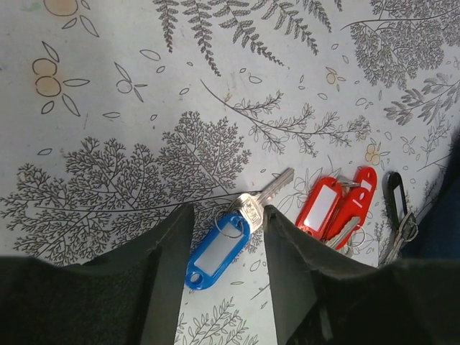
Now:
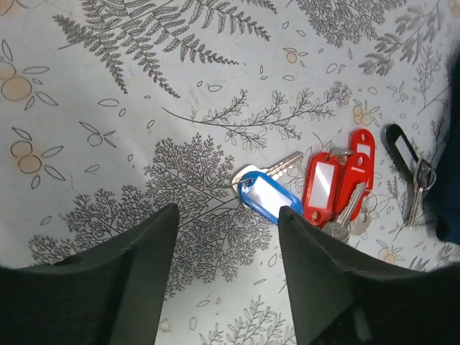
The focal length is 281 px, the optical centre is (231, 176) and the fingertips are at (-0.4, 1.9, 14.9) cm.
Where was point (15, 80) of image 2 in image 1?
out of view
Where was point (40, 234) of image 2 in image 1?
[33, 164]
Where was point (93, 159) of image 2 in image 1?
[116, 105]
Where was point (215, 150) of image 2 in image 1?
[237, 140]
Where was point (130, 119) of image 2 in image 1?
[166, 79]
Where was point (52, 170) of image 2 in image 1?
[69, 101]
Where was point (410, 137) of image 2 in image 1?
[406, 189]
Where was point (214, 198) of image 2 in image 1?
[221, 186]
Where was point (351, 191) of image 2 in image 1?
[346, 222]
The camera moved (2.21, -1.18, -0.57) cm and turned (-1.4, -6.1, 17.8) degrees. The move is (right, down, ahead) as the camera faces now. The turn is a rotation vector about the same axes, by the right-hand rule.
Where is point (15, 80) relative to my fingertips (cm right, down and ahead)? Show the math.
In image 1: out of view, so can't triangulate
Estimated depth ~ 13.3 cm
Right of the camera ~ -10.4 cm
Down from the camera ~ -4.6 cm
From the fingertips = (right, down, depth) - fingertips = (-10.4, -4.6, 13.3) - (-0.4, 1.9, 14.9) = (-10.0, -6.5, -1.6) cm
Between the fingers? no
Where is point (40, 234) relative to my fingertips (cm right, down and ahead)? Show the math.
In image 1: (33, 164)
Lens distortion: small
Without the rotation = (33, 164) rotated by (1.4, 6.1, -17.8) degrees = (79, 211)
Parallax in x = 79 - 40 = 39 px
Pixels from centre = 79 - 231 = -152 px
Depth = (focal length * move right - pixels from centre * move ahead) / parallax = (281 * 2.21 - (-152) * (-0.57)) / 39 = (621.01 - 86.64) / 39 = 534.37 / 39 = 13.7 cm
Right of the camera ~ -9.5 cm
Down from the camera ~ 2.9 cm
From the fingertips = (right, down, depth) - fingertips = (-9.5, 2.9, 13.7) - (-0.4, 1.9, 14.9) = (-9.1, 1.0, -1.2) cm
Between the fingers? no
